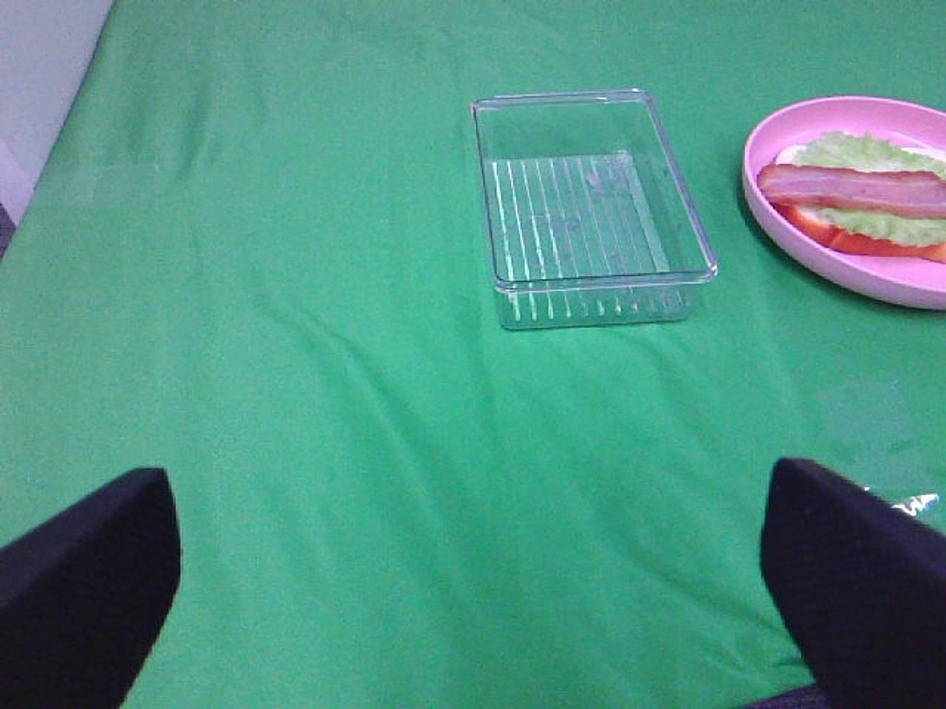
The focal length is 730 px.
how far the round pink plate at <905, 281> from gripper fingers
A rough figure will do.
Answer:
43cm
